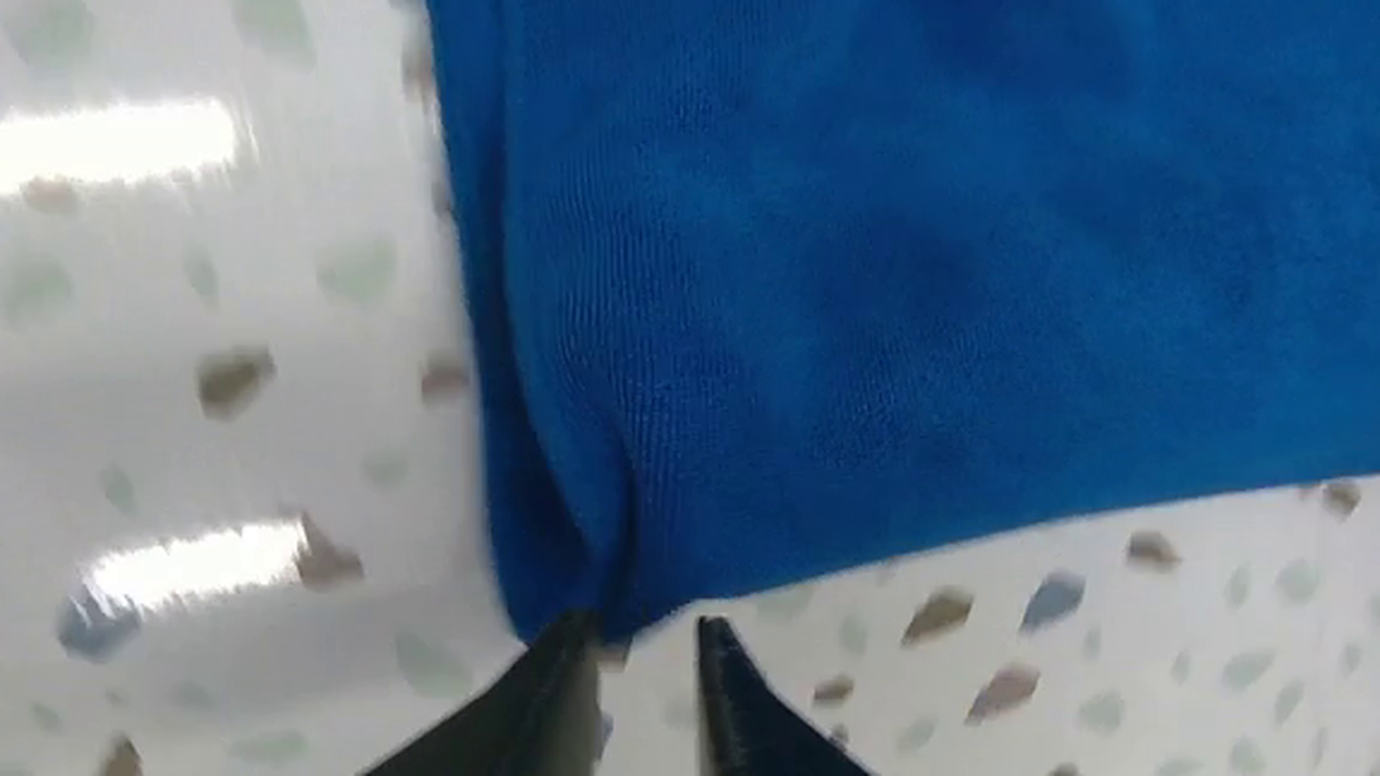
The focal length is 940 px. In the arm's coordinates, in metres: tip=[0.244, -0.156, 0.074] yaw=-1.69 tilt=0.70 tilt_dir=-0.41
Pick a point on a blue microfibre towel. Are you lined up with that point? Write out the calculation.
Blue microfibre towel: pixel (902, 223)
Where the gripper would land, going straight down: (598, 555)
Gap right in the picture ~ 0.065 m
Gap up in the picture ~ 0.069 m
Picture right, in the arm's axes = (cos(yaw), sin(yaw)) = (cos(-1.69), sin(-1.69)) = (-0.119, -0.993)
Picture up, in the arm's axes = (-sin(yaw), cos(yaw)) = (0.993, -0.119)
Move = gap right * picture right + gap up * picture up = 0.065 * (-0.119, -0.993) + 0.069 * (0.993, -0.119) = (0.061, -0.073) m
Target = tip + move = (0.244, -0.156) + (0.061, -0.073) = (0.305, -0.229) m
Distance to move = sqrt(0.061**2 + (-0.073)**2) = 0.095 m
Lined up (within 0.02 m)? 0.095 >= 0.02, so no
